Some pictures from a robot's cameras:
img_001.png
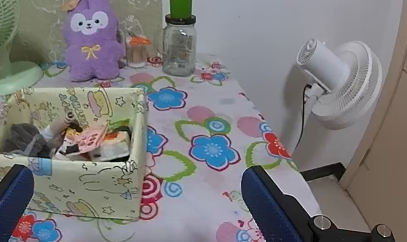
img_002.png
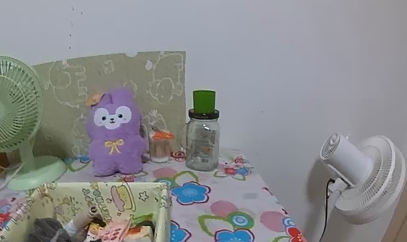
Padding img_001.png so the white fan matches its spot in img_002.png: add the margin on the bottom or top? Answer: Top.
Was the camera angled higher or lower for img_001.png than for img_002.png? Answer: Lower.
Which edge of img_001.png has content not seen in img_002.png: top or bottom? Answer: Bottom.
